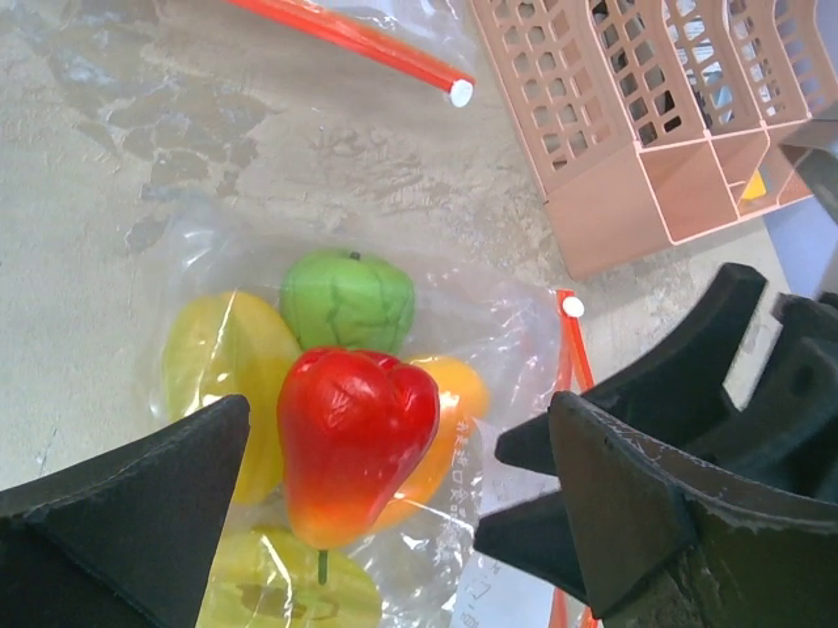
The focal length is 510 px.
Towing the red pepper located at 356,411 and the yellow fruit located at 464,393 away from the lens together, is the yellow fruit located at 464,393 the trailing one?
1) no 2) yes
-> 1
If a sensor reports each object's distance from the lens in meters, which reading would be lower, the yellow fruit located at 464,393 or the red pepper located at 356,411?
1) the red pepper 2) the yellow fruit
-> 1
